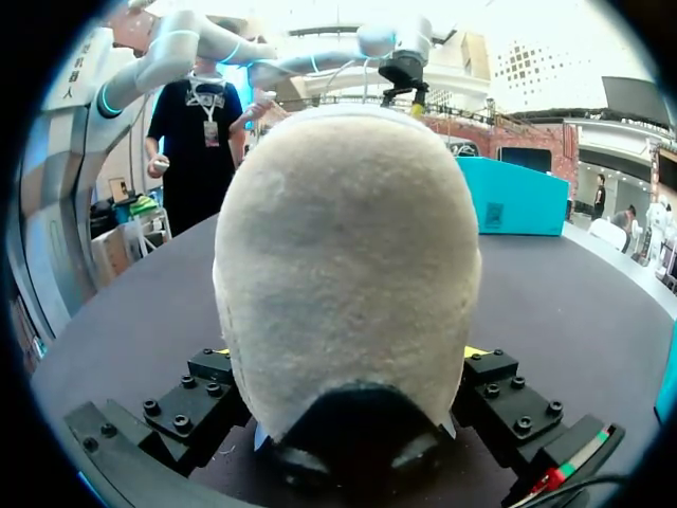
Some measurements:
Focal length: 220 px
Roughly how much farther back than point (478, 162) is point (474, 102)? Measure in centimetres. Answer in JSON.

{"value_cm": 348.7}

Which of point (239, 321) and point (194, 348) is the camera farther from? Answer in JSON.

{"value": "point (194, 348)"}

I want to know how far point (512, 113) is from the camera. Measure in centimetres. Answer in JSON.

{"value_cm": 376.6}

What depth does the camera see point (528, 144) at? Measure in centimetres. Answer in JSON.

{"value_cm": 385.4}

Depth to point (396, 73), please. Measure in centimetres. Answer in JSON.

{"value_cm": 37.6}

